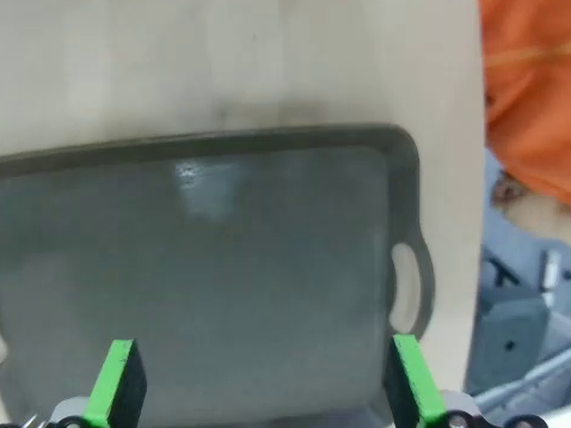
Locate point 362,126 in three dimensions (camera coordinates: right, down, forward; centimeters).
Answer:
(5.8, -6.6, 31.9)

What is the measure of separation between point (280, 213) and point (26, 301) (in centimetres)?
23.8

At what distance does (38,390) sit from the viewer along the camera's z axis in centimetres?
34.8

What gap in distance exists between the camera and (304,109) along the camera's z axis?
13.28 inches

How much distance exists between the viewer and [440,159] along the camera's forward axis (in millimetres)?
363

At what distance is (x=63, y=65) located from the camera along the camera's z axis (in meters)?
0.301

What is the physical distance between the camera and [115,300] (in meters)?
0.343

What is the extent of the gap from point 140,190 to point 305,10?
19.5cm

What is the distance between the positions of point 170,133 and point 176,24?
0.285 feet

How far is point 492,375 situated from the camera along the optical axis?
1.072 m

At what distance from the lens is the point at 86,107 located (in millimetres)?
311

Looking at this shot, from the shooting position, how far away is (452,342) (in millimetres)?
406

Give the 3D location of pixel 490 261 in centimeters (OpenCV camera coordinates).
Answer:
(68.0, 15.3, 132.4)

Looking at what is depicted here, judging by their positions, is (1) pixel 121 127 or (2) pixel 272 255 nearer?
(1) pixel 121 127

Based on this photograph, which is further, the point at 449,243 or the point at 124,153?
the point at 449,243

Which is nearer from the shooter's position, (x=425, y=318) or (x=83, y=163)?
(x=83, y=163)

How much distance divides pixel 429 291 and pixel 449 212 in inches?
3.03

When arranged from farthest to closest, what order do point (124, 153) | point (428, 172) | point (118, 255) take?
1. point (428, 172)
2. point (118, 255)
3. point (124, 153)

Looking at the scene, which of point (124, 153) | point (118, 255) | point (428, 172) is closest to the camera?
point (124, 153)

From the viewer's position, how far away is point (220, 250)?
1.140ft

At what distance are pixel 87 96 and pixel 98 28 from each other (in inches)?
2.20

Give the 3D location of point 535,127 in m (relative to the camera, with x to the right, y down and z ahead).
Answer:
(0.262, -0.092, 0.396)

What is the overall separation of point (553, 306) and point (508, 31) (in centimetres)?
156.1
